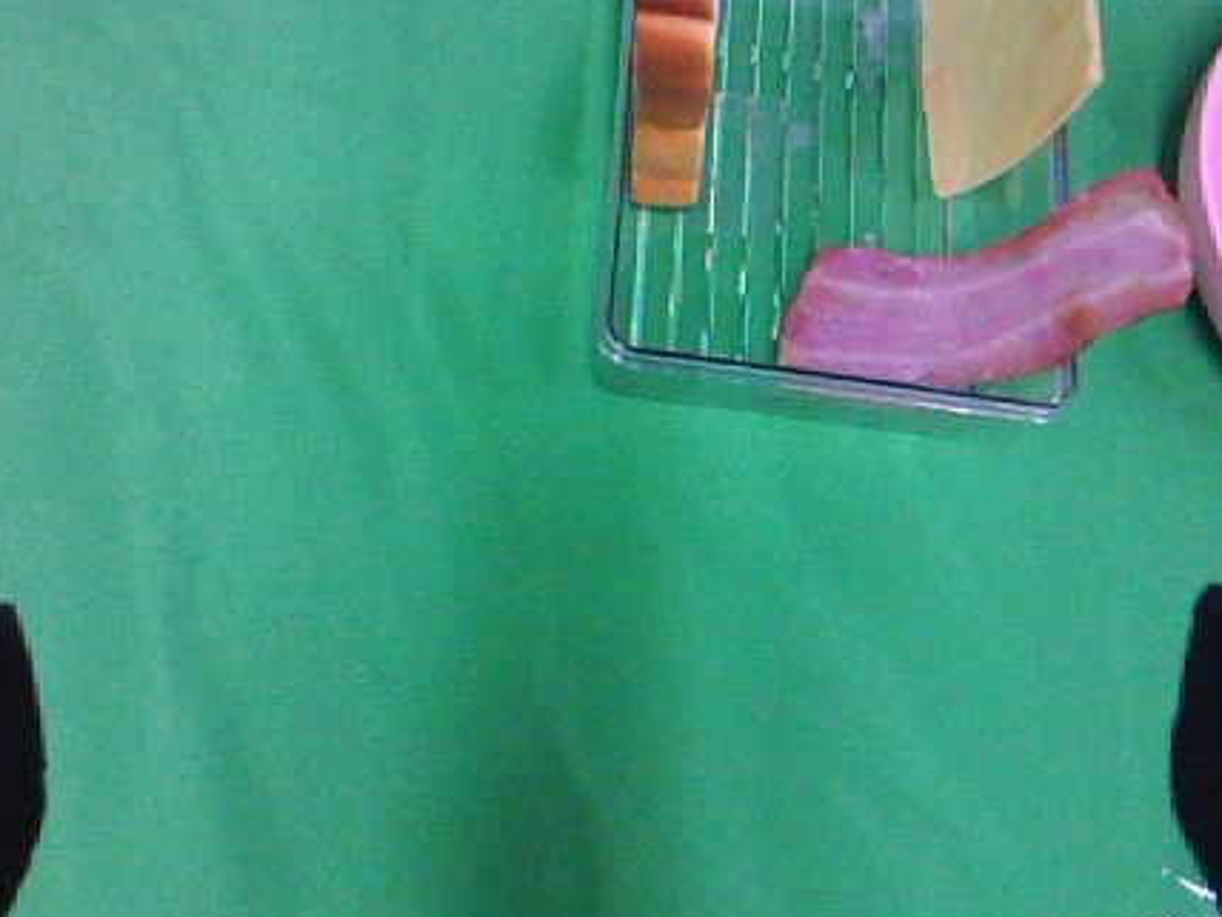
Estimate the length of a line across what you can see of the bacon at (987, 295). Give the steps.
True span ~ 11.8 cm
Endpoints: (780, 348), (1190, 244)
Span in the image = sqrt((1190 - 780)**2 + (348 - 244)**2) = 423 px
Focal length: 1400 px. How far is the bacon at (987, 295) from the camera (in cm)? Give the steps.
Distance = focal length * true span / span in the image = 1400 * 11.8 / 423 = 39.1 cm
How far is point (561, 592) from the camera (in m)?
0.394
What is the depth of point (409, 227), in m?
0.423
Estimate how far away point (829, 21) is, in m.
0.476
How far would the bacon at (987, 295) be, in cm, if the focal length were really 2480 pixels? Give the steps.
Distance = focal length * true span / span in the image = 2480 * 11.8 / 423 = 69.2 cm
